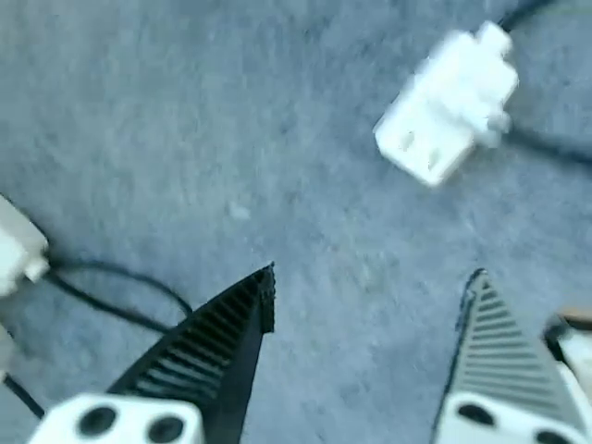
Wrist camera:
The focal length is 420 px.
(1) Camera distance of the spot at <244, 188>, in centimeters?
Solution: 19.5
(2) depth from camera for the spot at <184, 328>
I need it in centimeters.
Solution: 10.1
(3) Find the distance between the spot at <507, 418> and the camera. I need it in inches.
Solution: 2.8
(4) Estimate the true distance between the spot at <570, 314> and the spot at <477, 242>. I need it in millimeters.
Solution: 63
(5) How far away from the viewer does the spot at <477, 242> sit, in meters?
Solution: 0.196
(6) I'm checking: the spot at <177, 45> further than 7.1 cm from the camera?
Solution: Yes.
